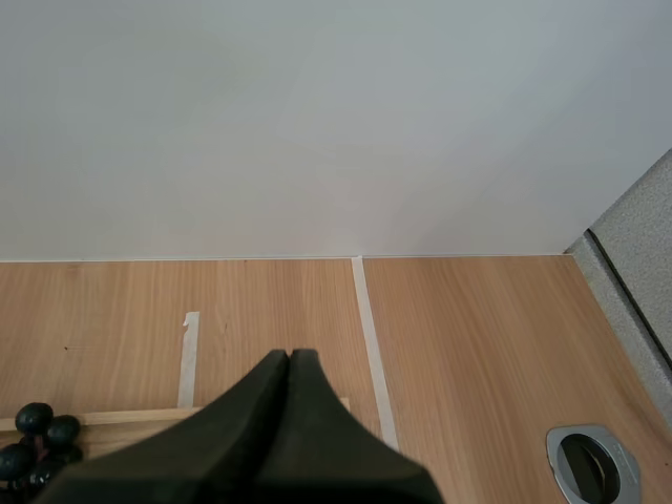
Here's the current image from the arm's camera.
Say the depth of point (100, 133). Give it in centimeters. 27.9 centimeters
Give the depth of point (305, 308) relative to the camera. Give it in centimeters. 39.6 centimeters
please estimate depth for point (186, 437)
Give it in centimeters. 6.2 centimeters
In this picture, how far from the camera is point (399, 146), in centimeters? 32.4 centimeters
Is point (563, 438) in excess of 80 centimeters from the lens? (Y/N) N
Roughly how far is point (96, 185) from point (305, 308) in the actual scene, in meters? 0.206 meters
